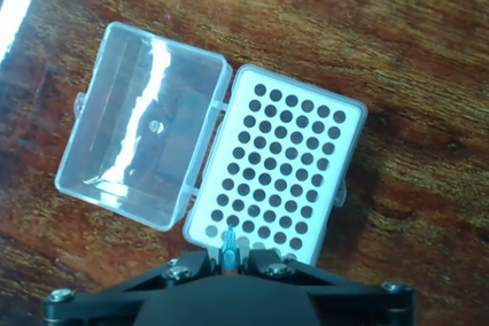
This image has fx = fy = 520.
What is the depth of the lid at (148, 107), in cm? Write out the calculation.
True span ≈ 12.7 cm
Edges: (114, 210), (171, 42)
Span in the image = √((171 − 114)² + (210 − 42)²) = 177 px
Depth = focal length × true span ÷ span in the image = 520 × 12.7 ÷ 177 = 37.3 cm
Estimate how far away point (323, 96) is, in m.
0.33
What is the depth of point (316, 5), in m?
0.38
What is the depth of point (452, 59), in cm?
37.8
